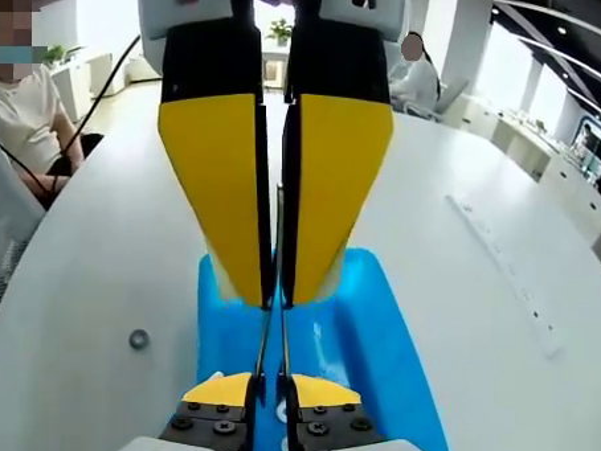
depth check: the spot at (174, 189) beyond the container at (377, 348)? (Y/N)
Y.
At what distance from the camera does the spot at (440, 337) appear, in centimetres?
21.0 centimetres from the camera.
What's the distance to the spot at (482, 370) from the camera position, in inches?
The camera is 7.3 inches from the spot at (482, 370).
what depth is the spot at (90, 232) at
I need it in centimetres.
Its depth is about 23.3 centimetres.
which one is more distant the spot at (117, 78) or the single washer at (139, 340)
My answer is the spot at (117, 78).
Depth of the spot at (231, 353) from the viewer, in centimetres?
Close to 17.2 centimetres.
